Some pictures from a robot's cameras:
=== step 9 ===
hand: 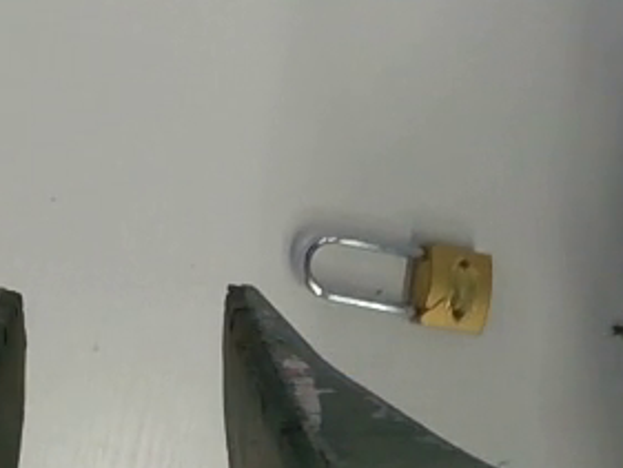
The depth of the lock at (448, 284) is 36.1cm.
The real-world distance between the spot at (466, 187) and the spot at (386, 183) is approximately 3.3cm.
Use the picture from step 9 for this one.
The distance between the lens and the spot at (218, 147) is 33.8cm.
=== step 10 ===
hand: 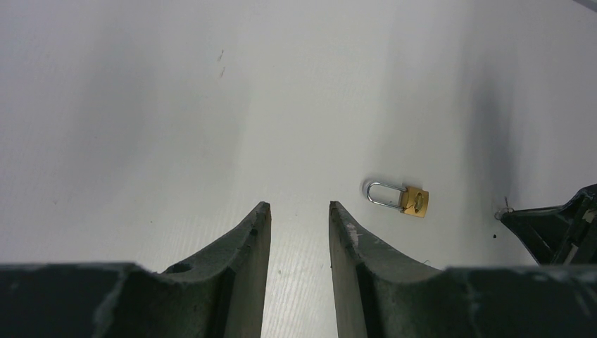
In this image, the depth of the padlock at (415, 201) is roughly 33.0cm.
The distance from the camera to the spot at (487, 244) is 36.5cm.
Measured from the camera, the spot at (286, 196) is 30.4cm away.
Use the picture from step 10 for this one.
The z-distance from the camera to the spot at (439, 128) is 35.5cm.
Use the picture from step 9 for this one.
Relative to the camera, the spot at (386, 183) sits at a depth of 36.5cm.
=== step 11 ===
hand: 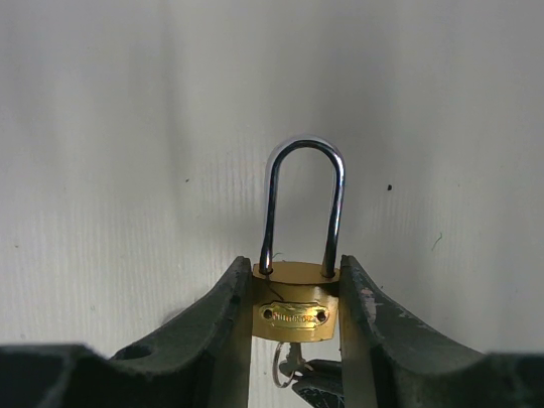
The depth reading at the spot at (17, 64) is 25.1cm.
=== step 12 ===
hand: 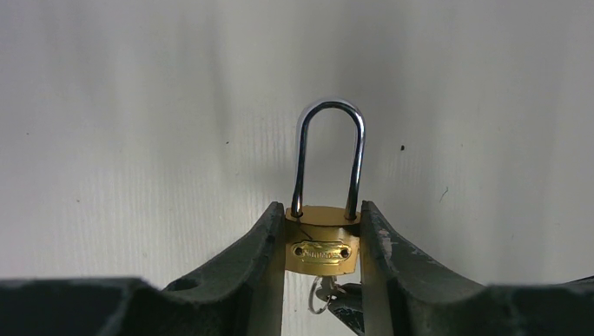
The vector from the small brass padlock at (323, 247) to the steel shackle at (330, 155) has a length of 16.9cm.
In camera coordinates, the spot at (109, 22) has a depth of 25.0cm.
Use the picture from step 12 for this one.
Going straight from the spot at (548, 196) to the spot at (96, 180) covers 42.3cm.
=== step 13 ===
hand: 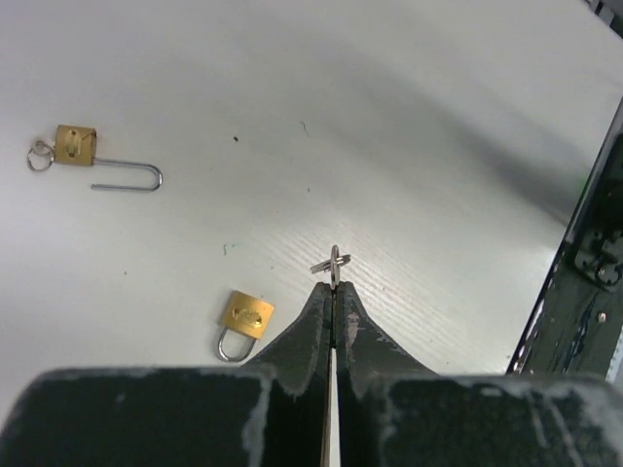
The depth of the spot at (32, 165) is 34.7cm.
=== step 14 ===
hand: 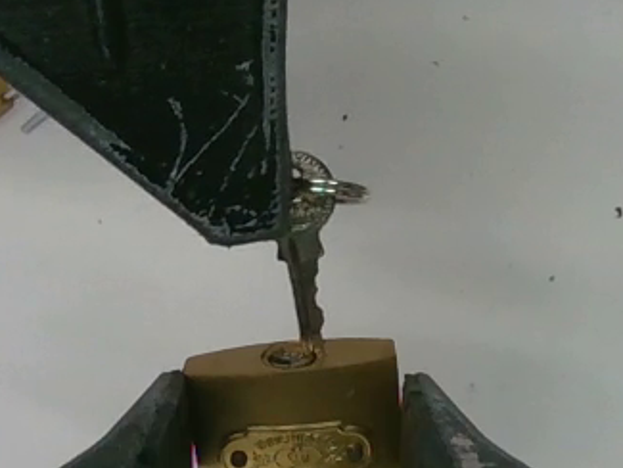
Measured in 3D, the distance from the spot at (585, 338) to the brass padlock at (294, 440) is 21.2cm.
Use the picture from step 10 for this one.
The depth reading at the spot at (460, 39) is 37.0cm.
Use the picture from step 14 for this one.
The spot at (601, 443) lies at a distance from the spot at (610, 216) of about 8.9cm.
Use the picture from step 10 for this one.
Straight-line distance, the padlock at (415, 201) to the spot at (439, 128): 9.4cm.
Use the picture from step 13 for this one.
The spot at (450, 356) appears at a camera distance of 41.0cm.
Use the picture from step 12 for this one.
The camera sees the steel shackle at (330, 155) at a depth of 30.7cm.
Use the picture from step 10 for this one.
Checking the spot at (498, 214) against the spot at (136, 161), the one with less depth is the spot at (136, 161).
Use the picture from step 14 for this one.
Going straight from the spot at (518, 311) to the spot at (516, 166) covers 5.8cm.
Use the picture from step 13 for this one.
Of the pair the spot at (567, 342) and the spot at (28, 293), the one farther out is the spot at (567, 342).
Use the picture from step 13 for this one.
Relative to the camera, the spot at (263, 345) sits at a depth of 37.0cm.
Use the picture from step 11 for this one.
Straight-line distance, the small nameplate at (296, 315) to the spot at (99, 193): 17.9cm.
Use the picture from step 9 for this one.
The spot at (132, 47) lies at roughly 32.6cm from the camera.
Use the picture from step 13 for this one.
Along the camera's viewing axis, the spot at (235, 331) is 36.6cm out.
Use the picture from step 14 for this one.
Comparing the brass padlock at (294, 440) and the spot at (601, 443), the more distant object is the spot at (601, 443).
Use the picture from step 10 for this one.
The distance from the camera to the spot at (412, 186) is 33.4cm.
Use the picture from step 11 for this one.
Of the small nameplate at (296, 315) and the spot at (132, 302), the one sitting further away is the spot at (132, 302).
